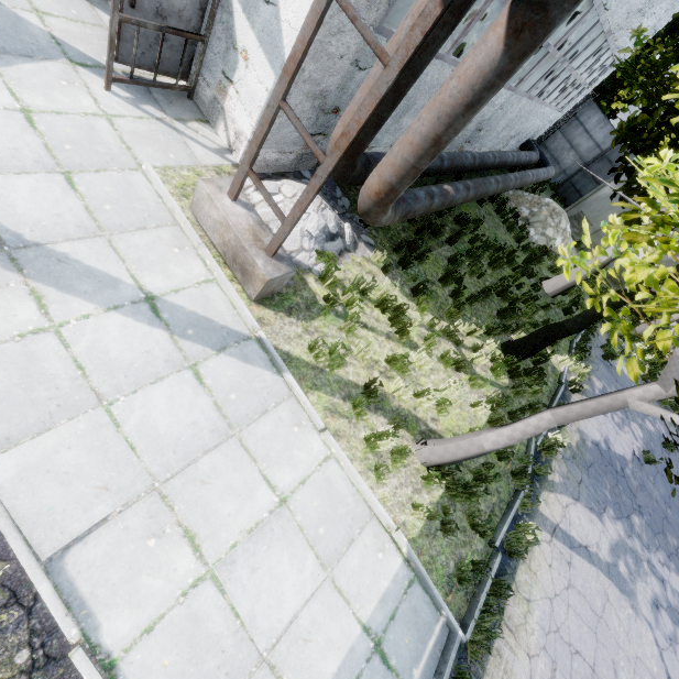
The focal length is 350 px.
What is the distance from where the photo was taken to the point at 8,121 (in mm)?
4381

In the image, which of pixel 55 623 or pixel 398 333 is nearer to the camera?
pixel 55 623

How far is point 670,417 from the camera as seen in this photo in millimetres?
3293

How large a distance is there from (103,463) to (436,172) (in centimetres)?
913

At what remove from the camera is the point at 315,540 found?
4244 millimetres

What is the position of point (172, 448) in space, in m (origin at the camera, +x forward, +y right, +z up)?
(3.81, -1.82, -1.19)

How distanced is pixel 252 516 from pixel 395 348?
3.88 metres

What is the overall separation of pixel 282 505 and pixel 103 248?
3.86 m

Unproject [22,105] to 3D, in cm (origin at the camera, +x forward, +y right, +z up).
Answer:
(459, -414, 306)

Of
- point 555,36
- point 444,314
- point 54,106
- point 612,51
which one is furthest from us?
point 555,36

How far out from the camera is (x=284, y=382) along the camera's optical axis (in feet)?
16.3

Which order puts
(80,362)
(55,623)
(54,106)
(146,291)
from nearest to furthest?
(55,623) < (80,362) < (146,291) < (54,106)

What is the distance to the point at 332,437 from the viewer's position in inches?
191

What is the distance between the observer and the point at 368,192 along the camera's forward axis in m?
5.60

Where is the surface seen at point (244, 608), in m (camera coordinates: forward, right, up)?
(3.52, -0.96, -2.71)

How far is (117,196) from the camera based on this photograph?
15.7ft

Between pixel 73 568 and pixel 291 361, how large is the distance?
10.4 ft

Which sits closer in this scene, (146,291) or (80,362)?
(80,362)

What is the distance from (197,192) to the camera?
5096 mm

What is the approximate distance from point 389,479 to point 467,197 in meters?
7.42

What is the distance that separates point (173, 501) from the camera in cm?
360

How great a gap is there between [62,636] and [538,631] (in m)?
6.52
